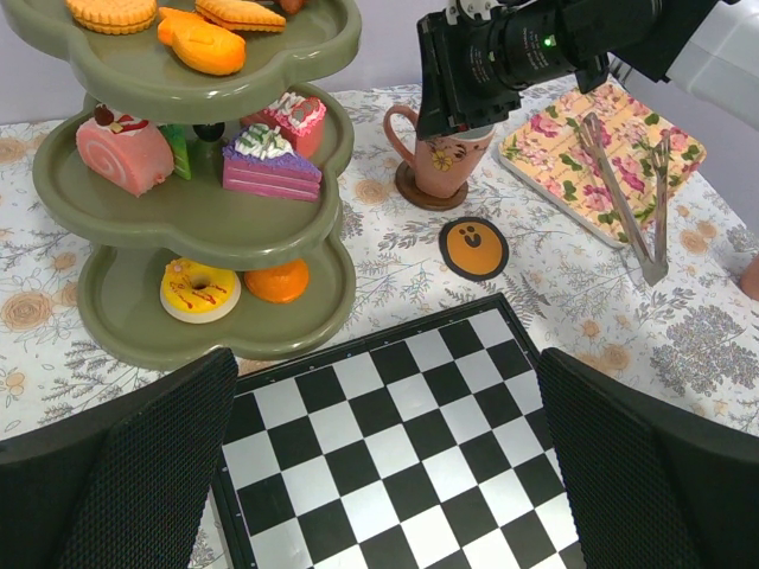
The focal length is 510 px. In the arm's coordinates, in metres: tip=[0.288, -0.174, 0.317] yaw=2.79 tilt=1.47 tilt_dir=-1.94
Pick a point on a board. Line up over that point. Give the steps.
Board: pixel (388, 467)
Going straight down, the gripper lands at: (315, 524)
Gap right in the picture ~ 0.055 m
Gap up in the picture ~ 0.044 m
Picture right, in the arm's axes = (cos(yaw), sin(yaw)) = (cos(2.79), sin(2.79)) = (-0.939, 0.344)
Picture up, in the arm's axes = (-sin(yaw), cos(yaw)) = (-0.344, -0.939)
Move = gap right * picture right + gap up * picture up = 0.055 * (-0.939, 0.344) + 0.044 * (-0.344, -0.939) = (-0.067, -0.022) m
New position = tip + move = (0.288, -0.174) + (-0.067, -0.022) = (0.221, -0.196) m
Distance to move = sqrt((-0.067)**2 + (-0.022)**2) = 0.071 m
Lined up to begin with (within 0.02 m)? 0.071 >= 0.02, so no
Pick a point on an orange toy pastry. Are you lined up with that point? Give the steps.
Orange toy pastry: pixel (276, 285)
Going straight down, the gripper lands at: (315, 524)
Gap right in the picture ~ -0.054 m
Gap up in the picture ~ 0.205 m
Picture right, in the arm's axes = (cos(yaw), sin(yaw)) = (cos(2.79), sin(2.79)) = (-0.939, 0.344)
Picture up, in the arm's axes = (-sin(yaw), cos(yaw)) = (-0.344, -0.939)
Move = gap right * picture right + gap up * picture up = -0.054 * (-0.939, 0.344) + 0.205 * (-0.344, -0.939) = (-0.020, -0.211) m
New position = tip + move = (0.288, -0.174) + (-0.020, -0.211) = (0.268, -0.385) m
Distance to move = sqrt((-0.020)**2 + (-0.211)**2) = 0.212 m
Lined up (within 0.02 m)? 0.212 >= 0.02, so no
